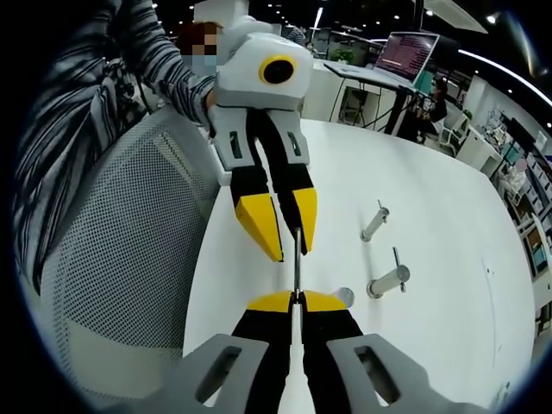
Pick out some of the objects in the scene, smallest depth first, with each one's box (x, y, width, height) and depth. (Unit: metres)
silver metal cylinder: [332, 287, 22, 22]; 0.139 m
silver metal cylinder: [367, 265, 43, 33]; 0.189 m
silver metal cylinder: [361, 207, 29, 35]; 0.206 m

